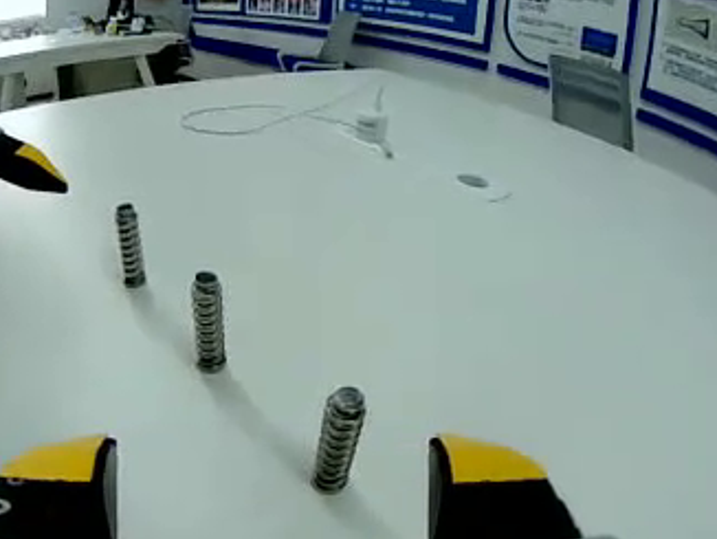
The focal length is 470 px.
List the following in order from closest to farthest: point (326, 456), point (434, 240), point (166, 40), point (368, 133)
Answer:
point (326, 456) < point (434, 240) < point (368, 133) < point (166, 40)

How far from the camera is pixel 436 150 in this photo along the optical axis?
2.106 ft

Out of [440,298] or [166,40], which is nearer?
[440,298]

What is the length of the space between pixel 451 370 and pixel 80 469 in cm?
22.0

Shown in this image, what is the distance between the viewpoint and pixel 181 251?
33.7 centimetres

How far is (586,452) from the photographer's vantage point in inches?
8.72

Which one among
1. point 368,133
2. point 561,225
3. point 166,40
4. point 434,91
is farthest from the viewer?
point 166,40

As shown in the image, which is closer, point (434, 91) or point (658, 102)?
point (434, 91)

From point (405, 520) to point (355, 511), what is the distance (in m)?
0.023

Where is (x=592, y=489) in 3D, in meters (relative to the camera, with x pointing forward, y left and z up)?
(0.200, -0.126, -0.114)

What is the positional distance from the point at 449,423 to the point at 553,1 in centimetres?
225.0

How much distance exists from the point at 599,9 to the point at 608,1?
0.065 meters

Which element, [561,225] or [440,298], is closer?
[440,298]

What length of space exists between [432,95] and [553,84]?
0.502 meters

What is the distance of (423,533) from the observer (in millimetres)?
177

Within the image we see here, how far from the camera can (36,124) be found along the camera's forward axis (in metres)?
0.587

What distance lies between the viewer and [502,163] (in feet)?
2.067

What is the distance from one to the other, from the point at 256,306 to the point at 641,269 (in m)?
0.375

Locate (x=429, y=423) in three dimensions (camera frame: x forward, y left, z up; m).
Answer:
(0.233, -0.039, -0.080)

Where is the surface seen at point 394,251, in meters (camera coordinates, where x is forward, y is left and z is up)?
(0.379, -0.030, 0.014)

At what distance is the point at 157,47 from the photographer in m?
1.988

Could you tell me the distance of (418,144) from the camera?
0.657 meters

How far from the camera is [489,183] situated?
21.74 inches
